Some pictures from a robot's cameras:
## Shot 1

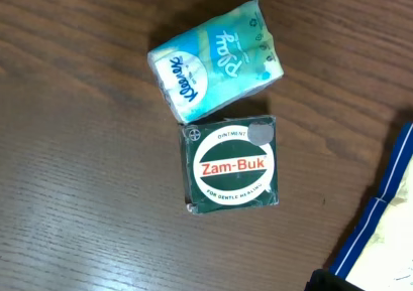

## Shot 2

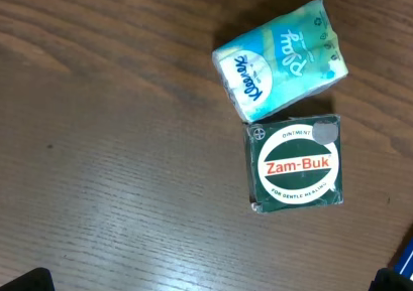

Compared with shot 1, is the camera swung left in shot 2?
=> Yes.
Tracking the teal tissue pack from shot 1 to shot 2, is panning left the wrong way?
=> Yes.
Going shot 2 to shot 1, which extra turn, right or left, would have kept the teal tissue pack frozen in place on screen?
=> Left.
